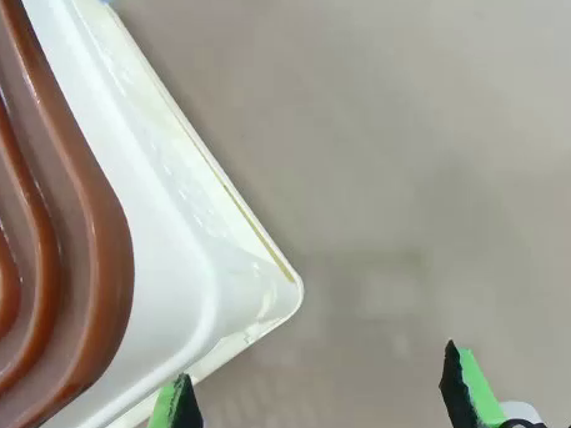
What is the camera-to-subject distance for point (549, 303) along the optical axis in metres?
0.219

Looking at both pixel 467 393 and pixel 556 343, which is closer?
pixel 467 393

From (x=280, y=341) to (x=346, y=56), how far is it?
0.565 feet

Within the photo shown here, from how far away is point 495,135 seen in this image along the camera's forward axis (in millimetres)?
240

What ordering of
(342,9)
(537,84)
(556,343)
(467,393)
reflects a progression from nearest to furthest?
(467,393), (556,343), (537,84), (342,9)

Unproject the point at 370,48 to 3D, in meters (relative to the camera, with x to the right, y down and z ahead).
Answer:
(0.051, -0.103, 0.263)

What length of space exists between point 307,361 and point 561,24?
10.61 inches

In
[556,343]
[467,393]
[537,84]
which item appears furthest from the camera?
[537,84]

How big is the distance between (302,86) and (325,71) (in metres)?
0.017

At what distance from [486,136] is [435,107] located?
1.34 inches

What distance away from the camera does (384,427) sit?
22.3cm

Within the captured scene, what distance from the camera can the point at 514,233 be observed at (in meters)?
0.229

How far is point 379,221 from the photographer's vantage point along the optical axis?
0.243m

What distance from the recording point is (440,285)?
0.232 metres

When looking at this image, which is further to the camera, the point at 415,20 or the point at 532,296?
the point at 415,20

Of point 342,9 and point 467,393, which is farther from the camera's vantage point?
point 342,9

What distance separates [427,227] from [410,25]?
0.423 feet

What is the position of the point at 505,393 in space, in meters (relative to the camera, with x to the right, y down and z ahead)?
(0.119, 0.097, 0.213)

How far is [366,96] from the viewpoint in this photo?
0.258 m

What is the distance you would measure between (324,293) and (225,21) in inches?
7.39

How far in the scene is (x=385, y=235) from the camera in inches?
9.49

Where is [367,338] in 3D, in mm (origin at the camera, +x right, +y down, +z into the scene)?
(44, 66, 233)

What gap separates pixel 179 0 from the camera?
294 mm
